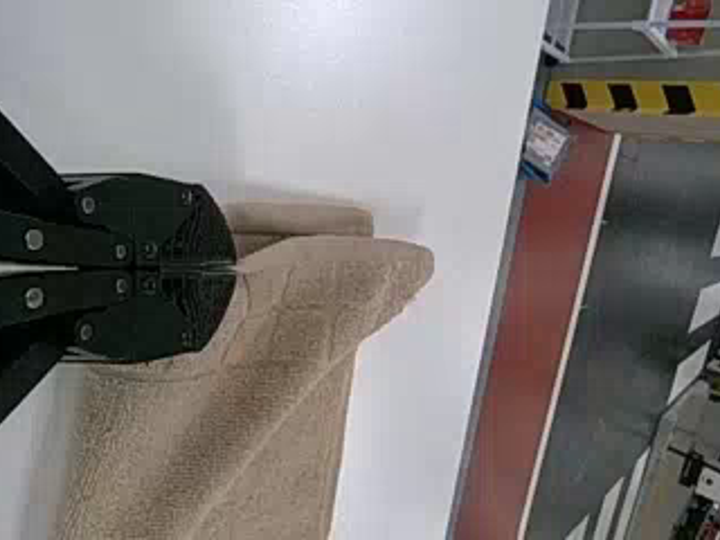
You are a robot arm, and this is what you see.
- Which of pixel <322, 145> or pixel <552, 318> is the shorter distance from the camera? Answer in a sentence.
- When pixel <322, 145> and pixel <552, 318> are compared by distance to the camera, the closer is pixel <322, 145>.
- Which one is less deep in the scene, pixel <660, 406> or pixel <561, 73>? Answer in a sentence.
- Comparing pixel <660, 406> and pixel <561, 73>, the smaller distance from the camera belongs to pixel <561, 73>.
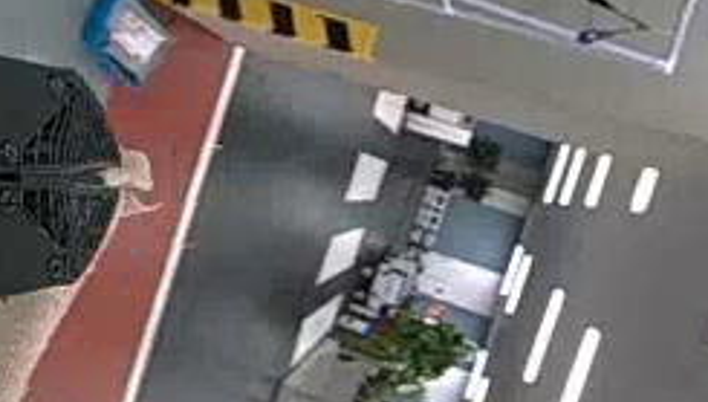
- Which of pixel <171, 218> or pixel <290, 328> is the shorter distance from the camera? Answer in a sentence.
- When pixel <171, 218> and pixel <290, 328> are compared by distance to the camera, the closer is pixel <171, 218>.
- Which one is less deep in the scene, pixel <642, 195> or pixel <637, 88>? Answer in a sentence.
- Comparing pixel <642, 195> and pixel <637, 88>, the smaller distance from the camera belongs to pixel <637, 88>.
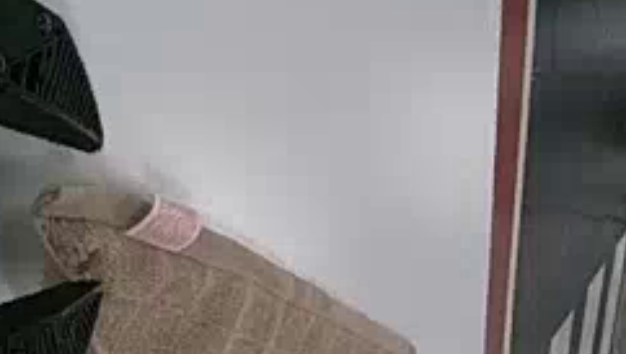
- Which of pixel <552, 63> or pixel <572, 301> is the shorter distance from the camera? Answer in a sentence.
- When pixel <552, 63> and pixel <572, 301> are compared by distance to the camera, the closer is pixel <552, 63>.
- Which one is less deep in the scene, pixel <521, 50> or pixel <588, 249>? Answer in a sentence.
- Comparing pixel <521, 50> and pixel <588, 249>, the smaller distance from the camera belongs to pixel <521, 50>.
